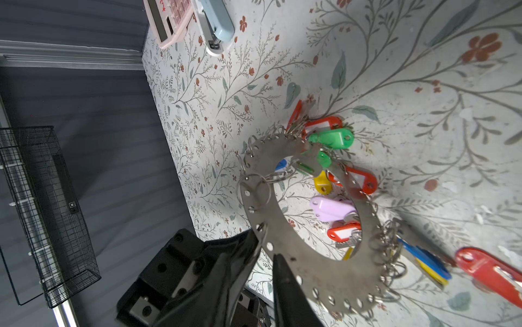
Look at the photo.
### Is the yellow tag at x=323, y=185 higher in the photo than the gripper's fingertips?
Yes.

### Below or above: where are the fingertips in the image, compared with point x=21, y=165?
In the image, the fingertips are below point x=21, y=165.

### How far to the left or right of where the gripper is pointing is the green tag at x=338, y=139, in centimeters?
Just about 9.3 centimeters right.

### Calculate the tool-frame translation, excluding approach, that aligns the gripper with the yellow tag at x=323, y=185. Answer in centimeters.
Shift 9.1 centimeters right and 4.1 centimeters down.

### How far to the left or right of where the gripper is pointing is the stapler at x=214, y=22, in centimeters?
Just about 4.9 centimeters left.

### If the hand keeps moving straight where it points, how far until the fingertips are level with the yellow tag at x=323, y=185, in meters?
Close to 0.125 meters.

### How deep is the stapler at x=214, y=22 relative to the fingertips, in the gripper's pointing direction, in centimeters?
25.6 centimeters in the pointing direction.

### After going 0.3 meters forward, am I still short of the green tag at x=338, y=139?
No.

